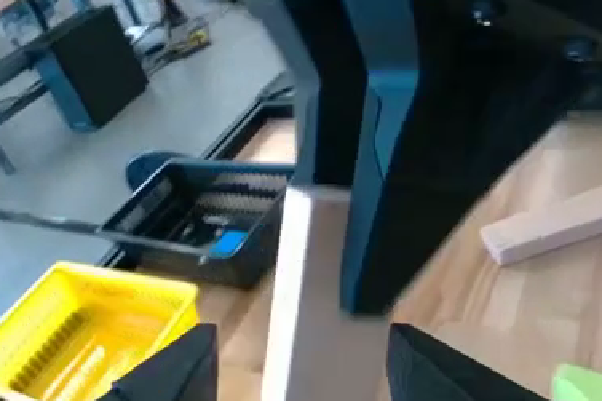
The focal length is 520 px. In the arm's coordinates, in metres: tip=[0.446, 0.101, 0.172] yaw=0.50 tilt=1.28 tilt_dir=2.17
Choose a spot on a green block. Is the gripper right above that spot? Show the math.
Green block: pixel (588, 392)
Where the gripper would land: below the image
Error right in the image ≈ 0.099 m
Error up in the image ≈ 0.078 m
Image right, in the arm's axes = (cos(yaw), sin(yaw)) = (cos(0.50), sin(0.50)) = (0.878, 0.479)
Image up, in the arm's axes = (-sin(yaw), cos(yaw)) = (-0.479, 0.878)
Move = error right * image right + error up * image up = 0.099 * (0.878, 0.479) + 0.078 * (-0.479, 0.878) = (0.050, 0.116) m
Target = tip + move = (0.446, 0.101) + (0.050, 0.116) = (0.496, 0.217) m
Distance to move = sqrt(0.050^2 + 0.116^2) = 0.126 m
Lined up (within 0.02 m)? 0.126 >= 0.02, so no
